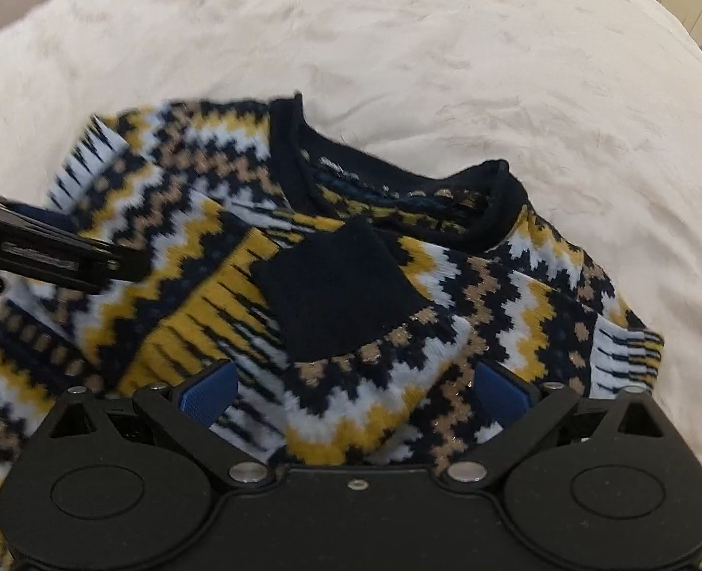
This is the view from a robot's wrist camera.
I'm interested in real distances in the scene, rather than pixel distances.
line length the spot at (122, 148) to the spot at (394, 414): 238 millimetres
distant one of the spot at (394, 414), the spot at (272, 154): the spot at (272, 154)
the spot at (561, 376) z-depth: 175 millimetres
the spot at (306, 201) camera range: 211 millimetres
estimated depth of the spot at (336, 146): 238 millimetres
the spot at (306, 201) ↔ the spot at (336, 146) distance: 54 millimetres
